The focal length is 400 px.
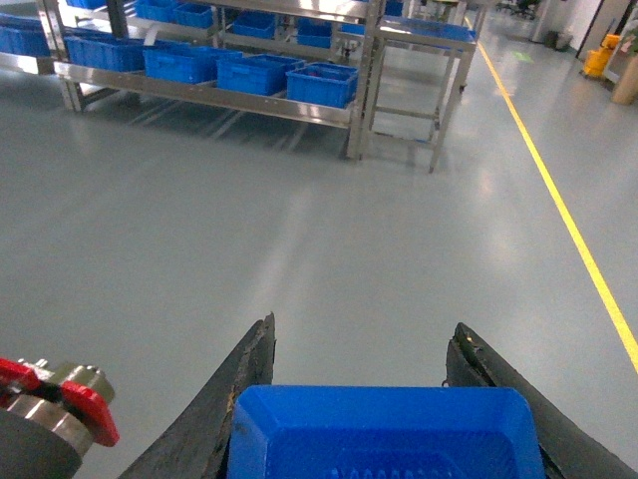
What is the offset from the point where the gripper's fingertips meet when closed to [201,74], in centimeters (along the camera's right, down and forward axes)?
(-78.3, -109.1, 234.2)

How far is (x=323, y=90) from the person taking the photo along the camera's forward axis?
2303 mm

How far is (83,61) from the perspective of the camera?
2460 millimetres

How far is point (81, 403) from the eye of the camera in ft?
1.199

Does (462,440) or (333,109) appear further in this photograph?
(333,109)

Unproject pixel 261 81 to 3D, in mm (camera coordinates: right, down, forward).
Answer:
(-397, -991, 2365)

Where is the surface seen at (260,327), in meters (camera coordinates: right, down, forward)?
(-0.017, 0.019, 0.098)

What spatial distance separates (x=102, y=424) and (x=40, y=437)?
4.8cm

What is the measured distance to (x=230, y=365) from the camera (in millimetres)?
76

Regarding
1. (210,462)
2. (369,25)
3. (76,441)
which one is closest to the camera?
(210,462)

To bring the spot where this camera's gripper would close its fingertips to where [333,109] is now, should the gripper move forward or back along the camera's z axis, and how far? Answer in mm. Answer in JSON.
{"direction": "forward", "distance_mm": 2239}

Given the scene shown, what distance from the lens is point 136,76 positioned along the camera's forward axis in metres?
2.414

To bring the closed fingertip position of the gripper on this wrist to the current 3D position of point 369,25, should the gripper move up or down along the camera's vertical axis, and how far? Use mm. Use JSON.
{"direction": "up", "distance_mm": 1222}

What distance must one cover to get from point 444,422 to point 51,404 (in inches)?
16.39

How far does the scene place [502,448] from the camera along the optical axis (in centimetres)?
6.9

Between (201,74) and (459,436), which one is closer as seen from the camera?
(459,436)

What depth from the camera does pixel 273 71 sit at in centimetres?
241.9

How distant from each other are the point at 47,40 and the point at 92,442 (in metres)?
3.003

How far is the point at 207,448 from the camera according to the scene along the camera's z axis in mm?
60

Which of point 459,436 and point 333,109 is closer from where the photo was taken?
point 459,436

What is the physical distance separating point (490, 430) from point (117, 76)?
9.568 ft

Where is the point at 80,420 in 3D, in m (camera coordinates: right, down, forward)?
(-0.234, 0.161, 0.377)

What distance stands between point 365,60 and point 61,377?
2.244 metres

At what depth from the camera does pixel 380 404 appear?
64mm

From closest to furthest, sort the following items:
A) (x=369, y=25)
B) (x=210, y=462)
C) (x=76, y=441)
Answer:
(x=210, y=462) → (x=76, y=441) → (x=369, y=25)

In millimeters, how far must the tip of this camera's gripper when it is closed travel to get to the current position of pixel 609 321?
1981

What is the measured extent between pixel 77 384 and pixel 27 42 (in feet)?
9.826
